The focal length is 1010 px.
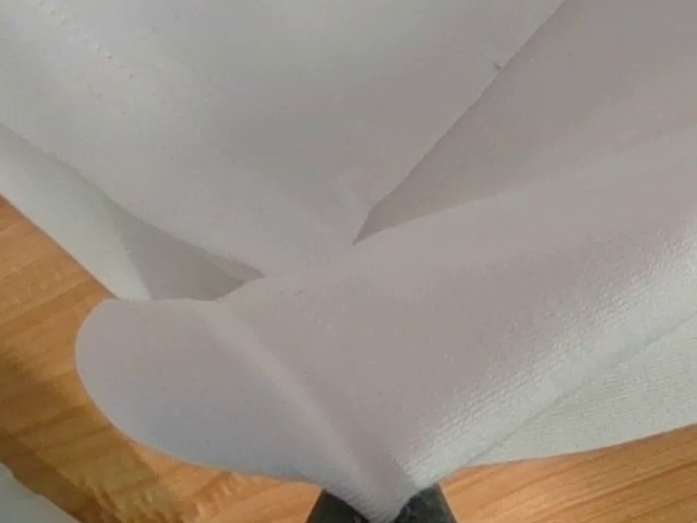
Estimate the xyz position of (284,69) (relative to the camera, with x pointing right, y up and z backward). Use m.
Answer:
(-0.010, 0.031, -0.168)

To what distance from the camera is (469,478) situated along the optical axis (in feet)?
0.752

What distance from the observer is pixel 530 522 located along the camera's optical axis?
239 mm

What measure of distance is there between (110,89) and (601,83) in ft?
0.262

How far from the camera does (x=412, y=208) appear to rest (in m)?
0.175

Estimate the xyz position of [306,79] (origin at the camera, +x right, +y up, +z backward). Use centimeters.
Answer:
(-0.7, 2.9, -16.9)

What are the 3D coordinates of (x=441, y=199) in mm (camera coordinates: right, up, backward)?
(16, 10, -173)

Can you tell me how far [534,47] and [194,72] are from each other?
2.20 inches

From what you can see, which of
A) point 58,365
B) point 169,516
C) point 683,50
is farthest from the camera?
point 169,516

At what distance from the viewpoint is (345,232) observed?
0.587 ft

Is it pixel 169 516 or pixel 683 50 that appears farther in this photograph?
pixel 169 516

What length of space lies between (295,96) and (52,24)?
0.039 meters

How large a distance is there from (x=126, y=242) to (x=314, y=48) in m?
0.049

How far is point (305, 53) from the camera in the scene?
0.167 m

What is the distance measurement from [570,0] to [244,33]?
0.174 feet

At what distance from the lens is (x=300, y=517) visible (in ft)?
0.758

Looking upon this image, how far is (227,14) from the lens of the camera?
0.162 metres

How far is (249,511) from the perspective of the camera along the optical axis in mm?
228

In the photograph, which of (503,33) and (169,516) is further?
(169,516)

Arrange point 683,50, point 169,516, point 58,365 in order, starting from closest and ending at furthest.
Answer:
point 683,50
point 58,365
point 169,516

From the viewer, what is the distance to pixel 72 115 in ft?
0.551

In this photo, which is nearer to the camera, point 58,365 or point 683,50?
point 683,50
